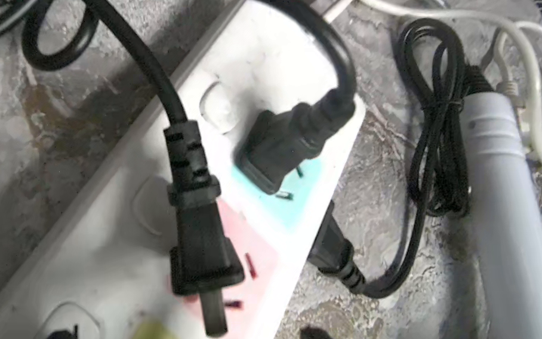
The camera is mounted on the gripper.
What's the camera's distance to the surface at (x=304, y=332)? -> 10 cm.
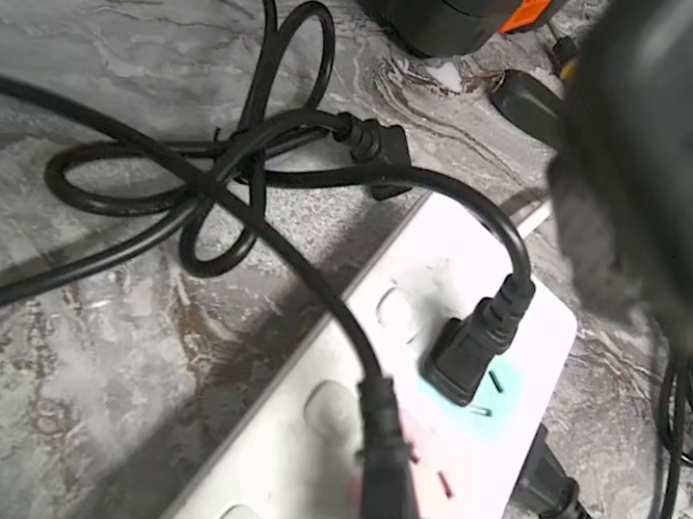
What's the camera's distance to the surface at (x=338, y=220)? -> 25 cm.
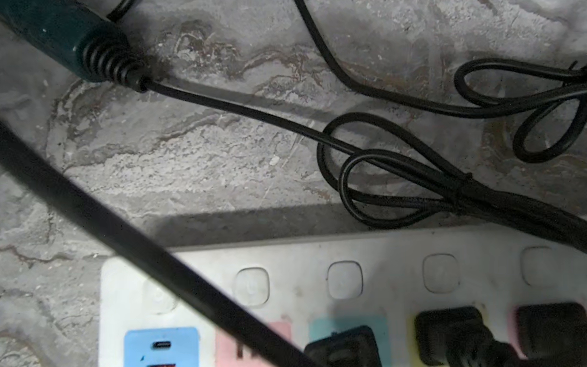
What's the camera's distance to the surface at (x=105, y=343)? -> 16 cm.
